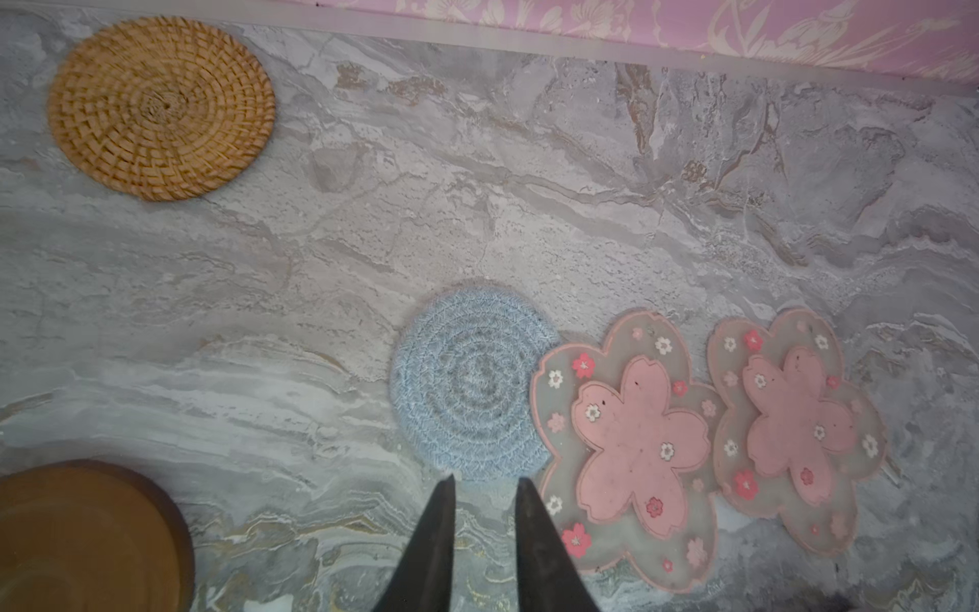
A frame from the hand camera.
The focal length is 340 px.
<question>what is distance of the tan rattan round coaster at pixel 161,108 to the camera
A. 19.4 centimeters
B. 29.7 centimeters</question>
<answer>A. 19.4 centimeters</answer>
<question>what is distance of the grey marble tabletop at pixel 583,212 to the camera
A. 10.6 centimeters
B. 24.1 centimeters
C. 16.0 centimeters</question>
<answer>B. 24.1 centimeters</answer>
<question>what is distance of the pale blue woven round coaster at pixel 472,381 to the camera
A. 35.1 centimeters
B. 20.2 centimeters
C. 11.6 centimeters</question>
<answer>B. 20.2 centimeters</answer>
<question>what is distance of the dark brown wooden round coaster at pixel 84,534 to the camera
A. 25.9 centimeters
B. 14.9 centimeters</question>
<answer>B. 14.9 centimeters</answer>
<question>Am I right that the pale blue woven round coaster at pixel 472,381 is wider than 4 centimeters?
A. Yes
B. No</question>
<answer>A. Yes</answer>
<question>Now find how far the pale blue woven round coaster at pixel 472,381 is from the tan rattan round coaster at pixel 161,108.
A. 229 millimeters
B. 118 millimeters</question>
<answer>A. 229 millimeters</answer>
